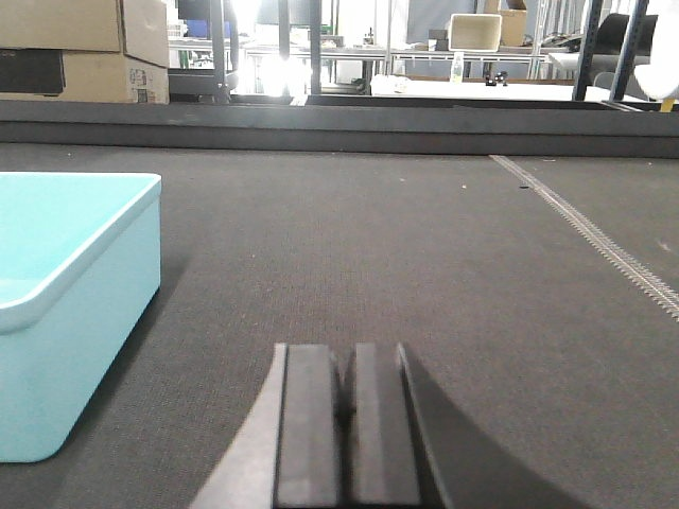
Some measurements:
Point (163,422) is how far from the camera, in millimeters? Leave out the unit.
318
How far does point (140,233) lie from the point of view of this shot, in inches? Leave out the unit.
16.1
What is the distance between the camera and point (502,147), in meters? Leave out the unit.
0.958
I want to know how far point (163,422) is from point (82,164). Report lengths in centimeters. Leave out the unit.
64.9
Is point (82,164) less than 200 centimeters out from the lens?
Yes
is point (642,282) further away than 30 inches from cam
No
